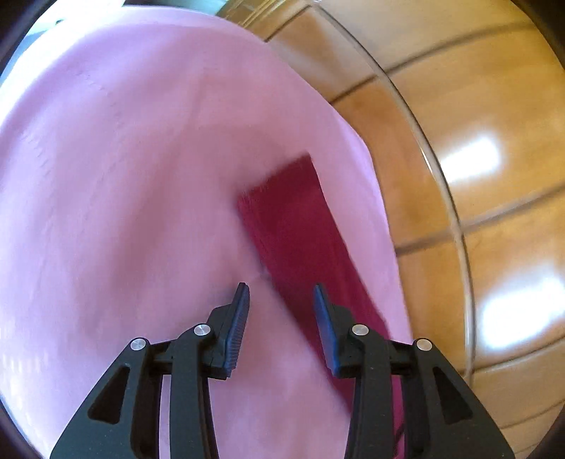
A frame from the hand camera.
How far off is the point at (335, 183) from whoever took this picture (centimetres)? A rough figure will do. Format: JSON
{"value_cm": 27}
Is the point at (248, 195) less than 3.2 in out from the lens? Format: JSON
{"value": false}
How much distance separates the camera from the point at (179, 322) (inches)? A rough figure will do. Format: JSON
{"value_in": 4}
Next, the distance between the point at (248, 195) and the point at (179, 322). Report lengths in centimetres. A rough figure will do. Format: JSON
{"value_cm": 10}
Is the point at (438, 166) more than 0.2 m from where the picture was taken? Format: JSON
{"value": true}
